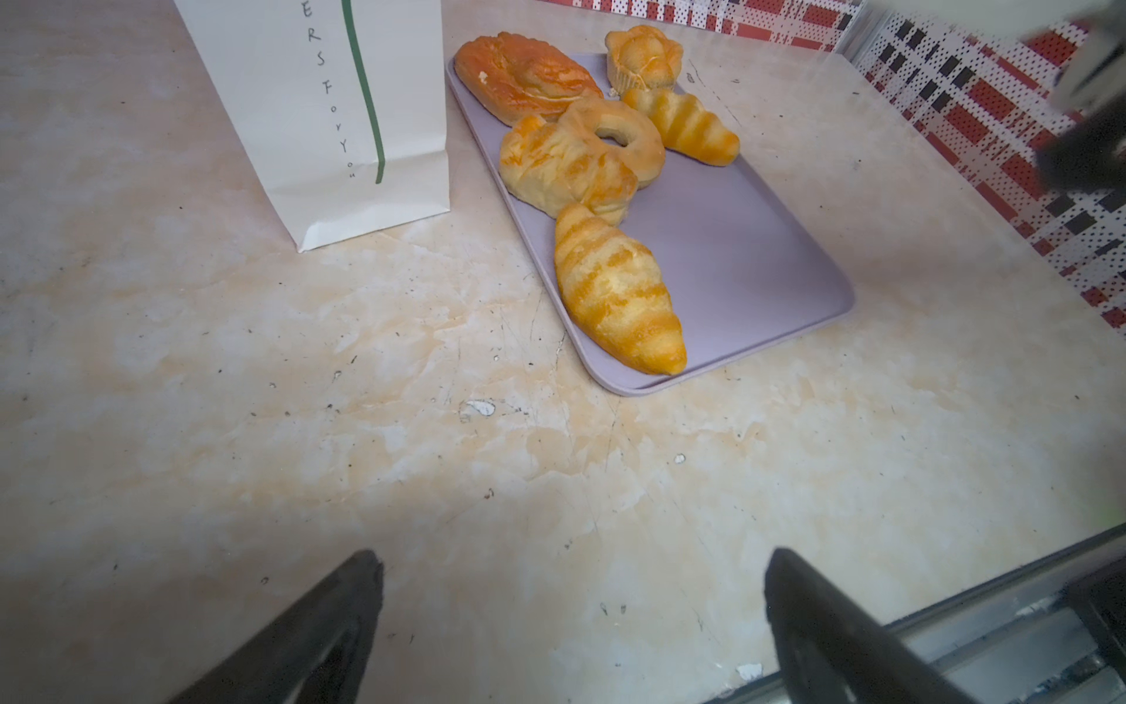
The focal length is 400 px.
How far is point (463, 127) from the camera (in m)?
0.365
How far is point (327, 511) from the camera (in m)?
0.192
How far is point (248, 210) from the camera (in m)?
0.269
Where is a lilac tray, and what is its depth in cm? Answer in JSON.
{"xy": [752, 280], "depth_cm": 34.0}
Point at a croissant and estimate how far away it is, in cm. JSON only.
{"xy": [607, 272], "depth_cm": 25.1}
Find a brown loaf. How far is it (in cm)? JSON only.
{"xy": [518, 74], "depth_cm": 36.1}
